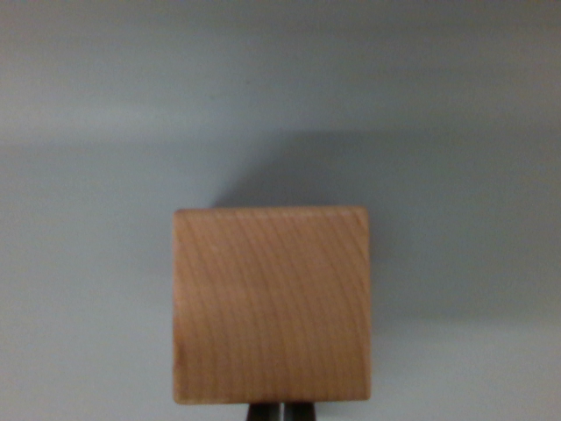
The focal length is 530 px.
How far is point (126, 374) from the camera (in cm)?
16.1
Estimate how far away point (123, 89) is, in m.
0.160
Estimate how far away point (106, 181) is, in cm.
16.0
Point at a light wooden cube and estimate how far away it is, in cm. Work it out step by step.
Location: (271, 305)
Edge pixels: (173, 307), (370, 303)
Apparent size = sqrt((370 - 173)**2 + (307 - 303)**2) = 197 px
Physical size ~ 4.3 cm
Distance from the camera = focal length * physical size / apparent size = 530 * 4.3 / 197 = 11.6 cm
